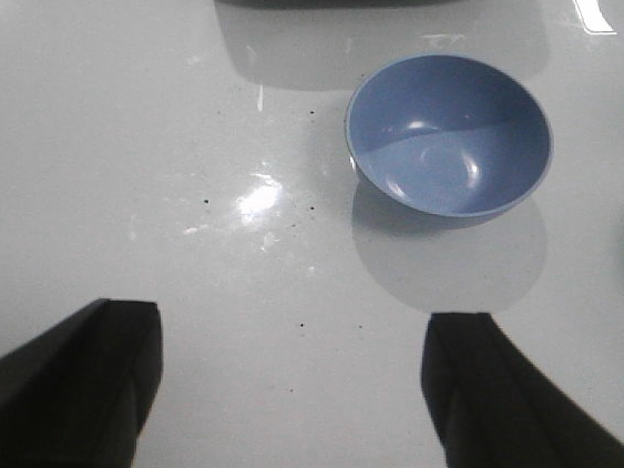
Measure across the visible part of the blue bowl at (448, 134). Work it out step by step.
Real span ≈ 13.0 cm
Edge pixels: (347, 136), (550, 136)
Apparent span = 550 - 347 = 203 px
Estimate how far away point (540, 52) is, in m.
0.464
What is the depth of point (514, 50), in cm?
46.6
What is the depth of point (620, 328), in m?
0.349
